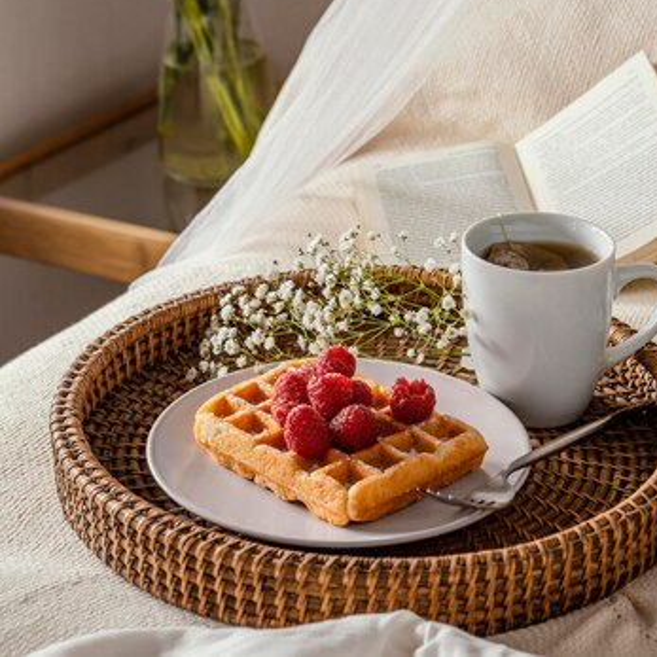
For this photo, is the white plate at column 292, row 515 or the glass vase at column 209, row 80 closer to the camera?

The white plate

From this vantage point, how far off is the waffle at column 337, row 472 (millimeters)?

1375 mm

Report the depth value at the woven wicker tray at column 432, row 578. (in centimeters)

131.3 cm

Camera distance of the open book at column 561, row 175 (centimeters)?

187.4 cm

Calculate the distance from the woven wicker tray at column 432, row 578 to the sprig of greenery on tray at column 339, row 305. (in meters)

0.320 m

